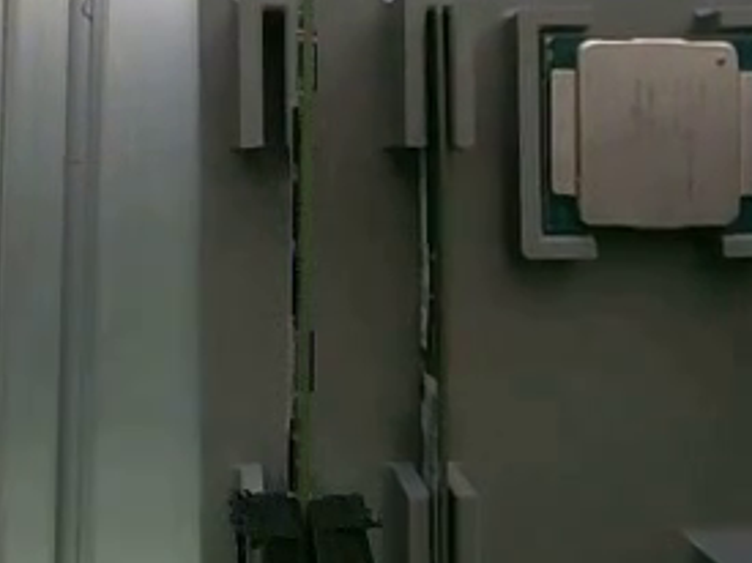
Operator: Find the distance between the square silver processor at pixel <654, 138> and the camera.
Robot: 24.5 centimetres.
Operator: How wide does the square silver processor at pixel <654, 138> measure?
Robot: 4.4 centimetres.
